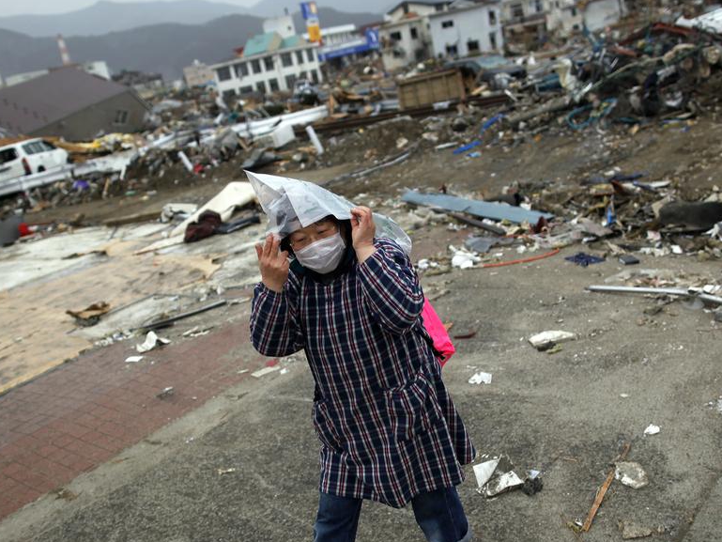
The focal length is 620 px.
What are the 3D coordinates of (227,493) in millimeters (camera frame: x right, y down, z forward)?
(-771, 1293, 3530)

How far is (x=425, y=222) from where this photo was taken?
8831mm

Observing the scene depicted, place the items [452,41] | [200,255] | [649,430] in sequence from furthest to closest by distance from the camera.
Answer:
[452,41]
[200,255]
[649,430]

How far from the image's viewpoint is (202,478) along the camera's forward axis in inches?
148

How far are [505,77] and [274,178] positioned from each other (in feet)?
59.2

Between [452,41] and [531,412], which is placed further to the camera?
[452,41]

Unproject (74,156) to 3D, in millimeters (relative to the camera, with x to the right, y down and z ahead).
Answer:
(-10620, -4216, 23550)

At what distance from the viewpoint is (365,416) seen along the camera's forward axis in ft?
7.01

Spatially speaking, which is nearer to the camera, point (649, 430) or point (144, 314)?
point (649, 430)

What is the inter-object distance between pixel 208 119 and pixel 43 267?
2246 cm

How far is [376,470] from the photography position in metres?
2.12

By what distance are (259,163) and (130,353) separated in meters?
11.0

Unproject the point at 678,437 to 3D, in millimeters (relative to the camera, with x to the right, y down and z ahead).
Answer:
(1682, 881, 3175)

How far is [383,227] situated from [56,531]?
265 cm

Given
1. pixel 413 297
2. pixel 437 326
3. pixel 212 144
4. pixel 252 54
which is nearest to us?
pixel 413 297

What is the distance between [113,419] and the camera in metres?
4.81

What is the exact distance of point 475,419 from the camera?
12.4ft

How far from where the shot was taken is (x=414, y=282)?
213cm

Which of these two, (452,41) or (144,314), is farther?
(452,41)

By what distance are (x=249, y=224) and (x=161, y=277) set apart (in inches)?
98.0

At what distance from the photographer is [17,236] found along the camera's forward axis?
15172 millimetres

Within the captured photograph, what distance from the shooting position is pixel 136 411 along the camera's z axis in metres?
4.85

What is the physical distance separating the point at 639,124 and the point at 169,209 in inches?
369
